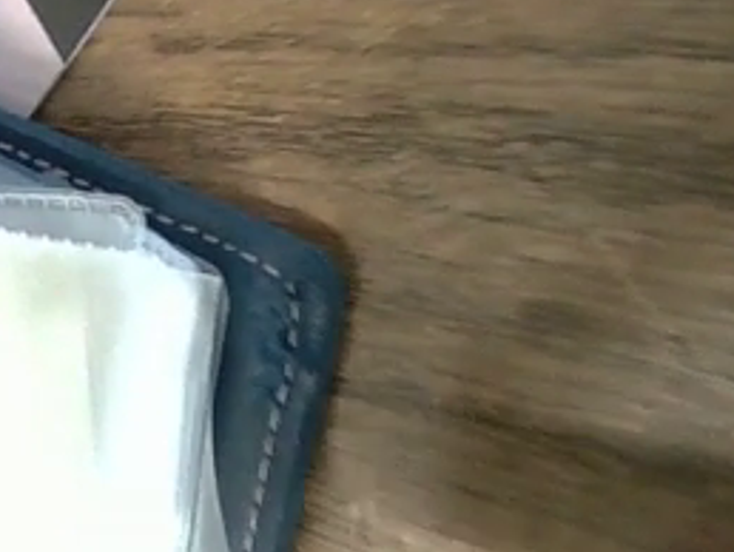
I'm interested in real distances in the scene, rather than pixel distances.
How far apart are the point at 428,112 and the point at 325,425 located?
32 millimetres

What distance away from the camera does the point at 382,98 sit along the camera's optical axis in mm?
95

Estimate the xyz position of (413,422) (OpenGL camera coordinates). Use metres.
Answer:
(0.004, -0.013, -0.100)

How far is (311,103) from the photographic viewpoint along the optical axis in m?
0.099

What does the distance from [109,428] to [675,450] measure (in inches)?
2.08

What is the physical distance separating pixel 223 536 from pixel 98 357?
22mm

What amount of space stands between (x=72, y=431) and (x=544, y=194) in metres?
0.051

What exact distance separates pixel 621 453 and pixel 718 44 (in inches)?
1.21

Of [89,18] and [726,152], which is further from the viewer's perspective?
[89,18]

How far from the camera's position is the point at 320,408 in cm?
10.5

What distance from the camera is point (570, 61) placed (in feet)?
0.279

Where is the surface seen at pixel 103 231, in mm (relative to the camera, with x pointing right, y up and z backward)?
(-25, 4, -104)

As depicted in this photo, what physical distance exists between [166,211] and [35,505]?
0.111 ft

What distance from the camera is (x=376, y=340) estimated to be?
0.101m

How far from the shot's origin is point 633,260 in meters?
0.085

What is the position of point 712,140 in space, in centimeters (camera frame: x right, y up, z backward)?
(2.3, 0.9, -8.1)

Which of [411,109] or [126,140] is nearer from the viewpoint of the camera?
[411,109]

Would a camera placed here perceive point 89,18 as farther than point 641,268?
Yes

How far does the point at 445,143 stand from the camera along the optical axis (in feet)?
0.303

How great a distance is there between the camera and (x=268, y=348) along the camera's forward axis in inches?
4.08

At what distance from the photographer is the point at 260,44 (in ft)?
0.332
